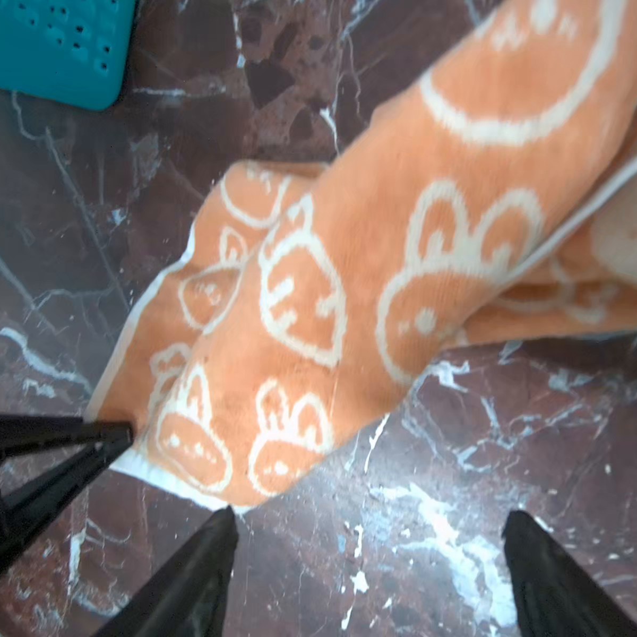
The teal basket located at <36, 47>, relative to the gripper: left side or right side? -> left
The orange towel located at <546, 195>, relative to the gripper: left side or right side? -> right
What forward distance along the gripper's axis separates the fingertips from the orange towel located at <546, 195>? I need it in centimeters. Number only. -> 3.7
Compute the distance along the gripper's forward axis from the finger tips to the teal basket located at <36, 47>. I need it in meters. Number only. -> 0.150
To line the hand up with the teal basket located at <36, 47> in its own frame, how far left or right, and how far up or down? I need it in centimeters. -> left: 15.5, up: 12.0
